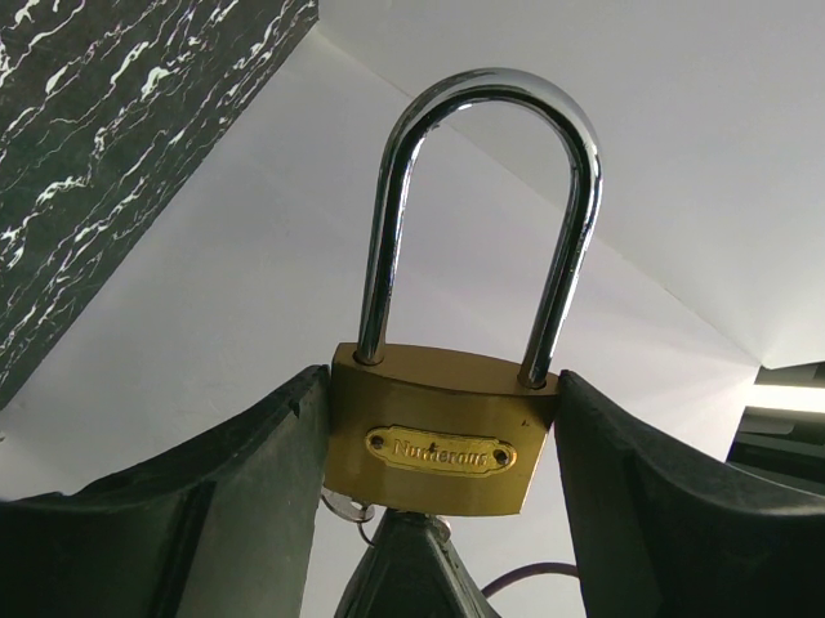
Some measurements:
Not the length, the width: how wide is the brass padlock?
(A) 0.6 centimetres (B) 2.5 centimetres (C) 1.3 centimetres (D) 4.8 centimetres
D
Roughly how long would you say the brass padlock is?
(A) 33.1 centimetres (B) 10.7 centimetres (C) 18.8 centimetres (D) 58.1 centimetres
B
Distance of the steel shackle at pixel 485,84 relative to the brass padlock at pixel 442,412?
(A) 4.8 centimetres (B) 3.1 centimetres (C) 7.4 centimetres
C
